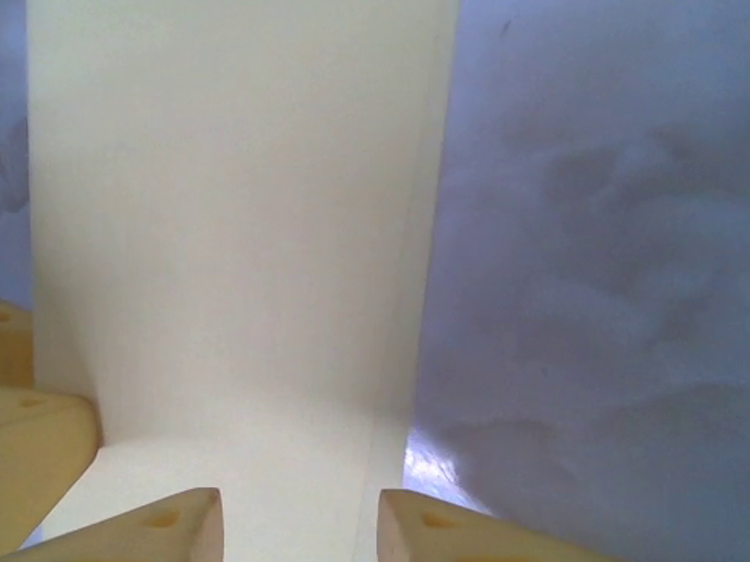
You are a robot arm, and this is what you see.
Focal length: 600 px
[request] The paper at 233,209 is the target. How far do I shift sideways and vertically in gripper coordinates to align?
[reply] 1.3 cm left, 3.5 cm up.
